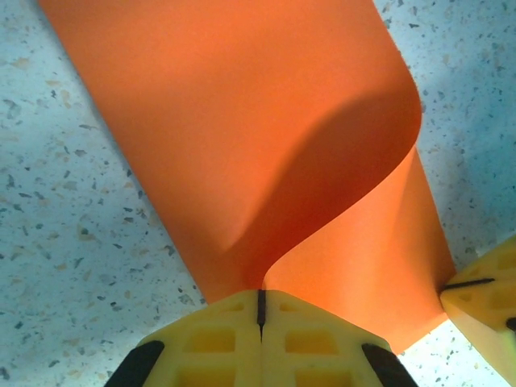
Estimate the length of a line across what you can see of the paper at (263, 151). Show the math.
Real size ≈ 10.3 cm
Endpoints: (157, 210), (408, 72)
Apparent size = √((408 − 157)² + (210 − 72)²) = 286 px
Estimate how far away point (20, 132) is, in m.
0.09
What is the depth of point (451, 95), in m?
0.12
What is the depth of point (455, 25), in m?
0.12
